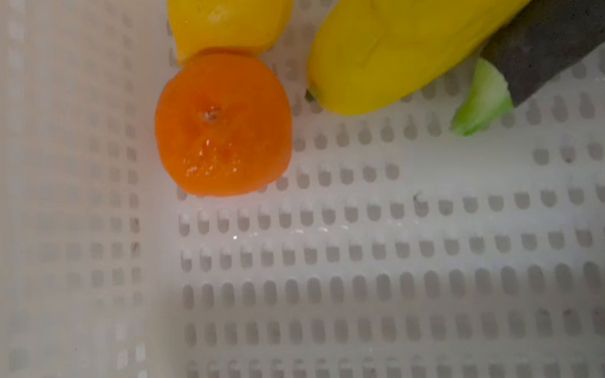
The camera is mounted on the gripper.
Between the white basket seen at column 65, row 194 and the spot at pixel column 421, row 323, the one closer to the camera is the white basket seen at column 65, row 194.
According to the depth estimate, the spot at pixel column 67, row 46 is 18 centimetres from the camera.
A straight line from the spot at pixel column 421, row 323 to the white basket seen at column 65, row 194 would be 15 centimetres long.
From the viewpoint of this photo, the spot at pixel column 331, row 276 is 23 centimetres away.
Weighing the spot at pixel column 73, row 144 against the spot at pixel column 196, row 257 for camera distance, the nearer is the spot at pixel column 73, row 144.
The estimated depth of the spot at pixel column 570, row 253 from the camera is 23 centimetres.
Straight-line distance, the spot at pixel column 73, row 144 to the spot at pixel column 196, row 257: 8 centimetres.
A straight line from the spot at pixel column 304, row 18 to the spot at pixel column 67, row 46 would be 11 centimetres long.
